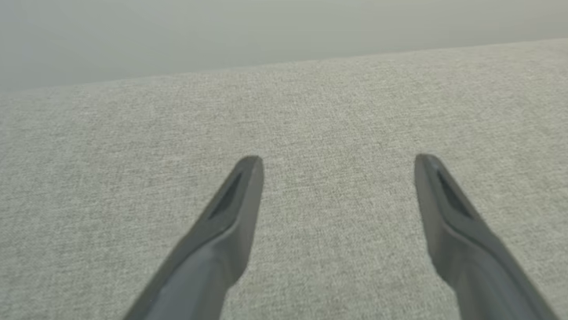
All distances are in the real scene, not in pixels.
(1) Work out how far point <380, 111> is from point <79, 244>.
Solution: ~169 mm
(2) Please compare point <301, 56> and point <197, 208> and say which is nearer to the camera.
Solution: Looks like point <197, 208>.
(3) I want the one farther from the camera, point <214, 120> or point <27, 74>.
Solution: point <27, 74>
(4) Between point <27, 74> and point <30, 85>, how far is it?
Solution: Somewhere around 17 mm.
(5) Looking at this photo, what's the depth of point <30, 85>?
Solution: Close to 542 mm.
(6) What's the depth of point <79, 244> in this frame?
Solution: Approximately 166 mm.
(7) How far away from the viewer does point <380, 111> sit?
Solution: Close to 230 mm.
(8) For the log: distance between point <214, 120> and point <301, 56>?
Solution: About 334 mm, straight-line.
